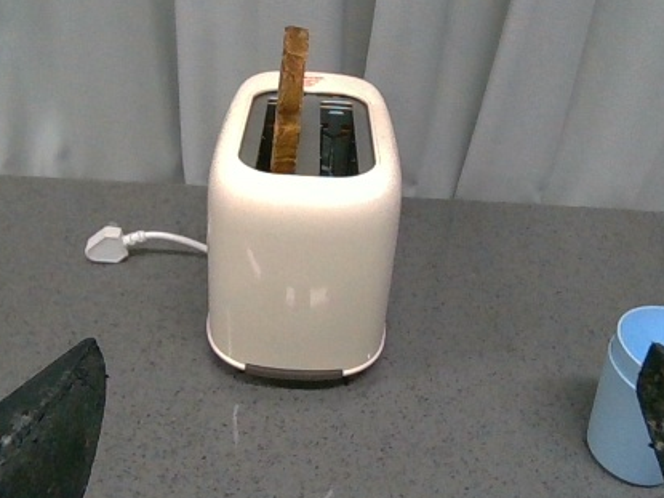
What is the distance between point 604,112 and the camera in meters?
0.669

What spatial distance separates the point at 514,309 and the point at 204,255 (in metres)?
0.288

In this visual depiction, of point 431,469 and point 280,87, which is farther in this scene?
point 431,469

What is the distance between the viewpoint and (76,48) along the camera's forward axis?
0.634m

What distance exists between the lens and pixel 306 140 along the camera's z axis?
1.472 ft

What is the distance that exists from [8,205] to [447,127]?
0.470 meters

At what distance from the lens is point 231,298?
1.411 ft

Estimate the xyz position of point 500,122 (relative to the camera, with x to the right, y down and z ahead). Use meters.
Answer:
(0.173, -0.131, 0.665)

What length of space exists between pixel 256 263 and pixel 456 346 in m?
0.201

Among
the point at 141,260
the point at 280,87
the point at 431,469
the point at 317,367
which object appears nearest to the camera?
the point at 280,87

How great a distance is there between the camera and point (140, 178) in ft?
2.372

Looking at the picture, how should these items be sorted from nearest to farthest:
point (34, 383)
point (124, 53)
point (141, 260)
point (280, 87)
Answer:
point (34, 383), point (280, 87), point (141, 260), point (124, 53)

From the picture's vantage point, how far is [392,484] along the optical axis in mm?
408

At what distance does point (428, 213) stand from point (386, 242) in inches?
11.80

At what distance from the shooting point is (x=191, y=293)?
0.553 metres

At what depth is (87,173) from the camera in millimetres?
720

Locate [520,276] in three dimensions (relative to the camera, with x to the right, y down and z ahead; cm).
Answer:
(18.0, 2.6, 61.8)

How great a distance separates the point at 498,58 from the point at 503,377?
0.310 meters

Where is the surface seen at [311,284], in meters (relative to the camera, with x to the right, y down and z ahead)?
(-0.014, 0.023, 0.415)

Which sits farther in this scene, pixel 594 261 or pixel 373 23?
pixel 594 261

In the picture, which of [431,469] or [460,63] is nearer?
[431,469]

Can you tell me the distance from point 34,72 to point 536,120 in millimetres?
525

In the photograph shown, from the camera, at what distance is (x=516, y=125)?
2.189 ft
